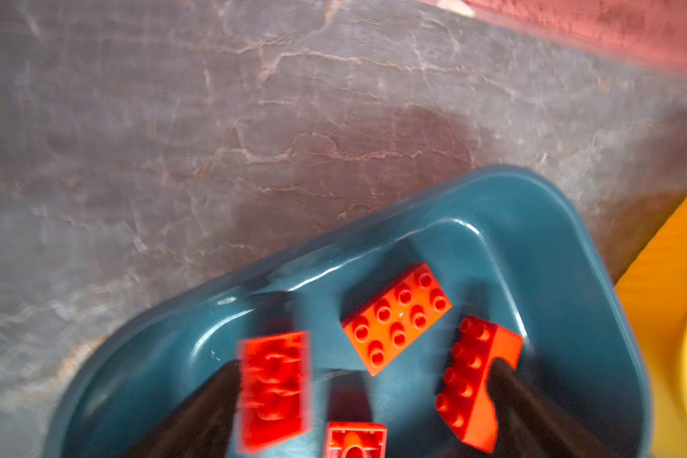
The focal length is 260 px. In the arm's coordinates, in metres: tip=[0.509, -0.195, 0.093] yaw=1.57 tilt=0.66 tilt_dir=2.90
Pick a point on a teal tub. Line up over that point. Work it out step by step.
Teal tub: at (555, 237)
Where the gripper would land: (339, 332)
Gap right in the picture ≈ 0.117 m
Gap up in the picture ≈ 0.053 m
Picture right, in the arm's axes = (cos(yaw), sin(yaw)) = (cos(1.57), sin(1.57)) = (0.001, 1.000)
Picture up, in the arm's axes = (-sin(yaw), cos(yaw)) = (-1.000, 0.001)
Move = gap right * picture right + gap up * picture up = 0.117 * (0.001, 1.000) + 0.053 * (-1.000, 0.001) = (-0.053, 0.117) m
Target = tip + move = (0.509, -0.195) + (-0.053, 0.117) = (0.456, -0.078) m
Distance to move = sqrt((-0.053)^2 + 0.117^2) = 0.128 m
Lined up already (within 0.02 m)? 0.128 >= 0.02, so no
